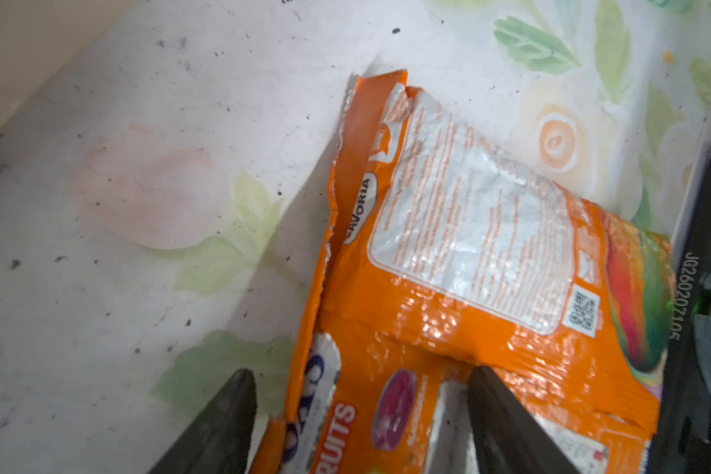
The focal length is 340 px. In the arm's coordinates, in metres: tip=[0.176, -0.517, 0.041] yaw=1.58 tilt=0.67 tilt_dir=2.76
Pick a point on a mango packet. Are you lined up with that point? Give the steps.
Mango packet: pixel (469, 245)
Going straight down, the gripper lands at: (361, 392)
Offset right in the image ≈ 0.028 m
Offset up in the image ≈ 0.038 m
Image right, in the arm's axes = (cos(yaw), sin(yaw)) = (cos(1.58), sin(1.58)) = (-0.009, 1.000)
Image up, in the arm's axes = (-sin(yaw), cos(yaw)) = (-1.000, -0.009)
Move = offset right × image right + offset up × image up = 0.028 × (-0.009, 1.000) + 0.038 × (-1.000, -0.009) = (-0.038, 0.028) m
New position = tip + move = (0.176, -0.517) + (-0.038, 0.028) = (0.138, -0.489) m
Length of the move = √((-0.038)² + 0.028²) = 0.047 m
Lined up (within 0.02 m)? 0.047 ≥ 0.02, so no
